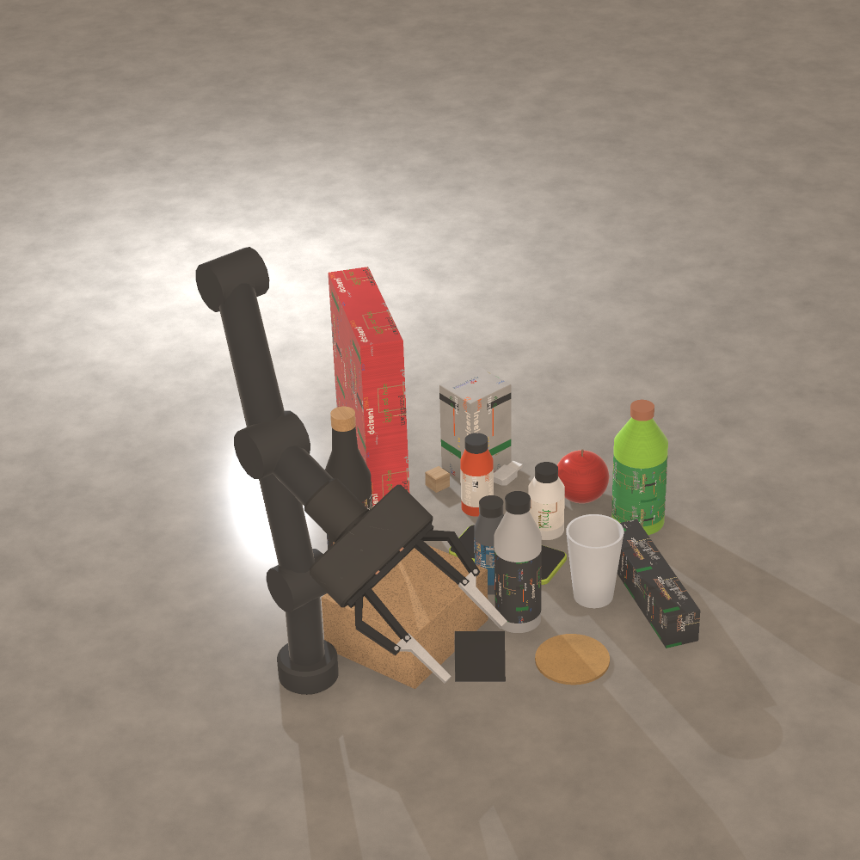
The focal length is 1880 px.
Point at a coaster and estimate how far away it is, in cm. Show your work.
Pixel: (572, 659)
Edges: (535, 659), (609, 659)
Size in the image = 609 − 535 = 74 px
Physical size ≈ 8.8 cm
Depth = focal length × physical size / size in the image = 1880 × 8.8 / 74 = 223.6 cm
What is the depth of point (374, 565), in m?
1.89
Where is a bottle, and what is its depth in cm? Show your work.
Pixel: (640, 469)
Edges: (637, 520), (643, 399)
Size in the image = √((643 − 637)² + (520 − 399)²) = 121 px
Physical size ≈ 16.2 cm
Depth = focal length × physical size / size in the image = 1880 × 16.2 / 121 = 251.7 cm
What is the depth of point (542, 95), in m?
3.63
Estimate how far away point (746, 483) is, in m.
2.53
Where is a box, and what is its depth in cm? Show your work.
Pixel: (657, 588)
Edges: (634, 598), (673, 572)
Size in the image = √((673 − 634)² + (598 − 572)²) = 47 px
Physical size ≈ 6.0 cm
Depth = focal length × physical size / size in the image = 1880 × 6.0 / 47 = 240.0 cm
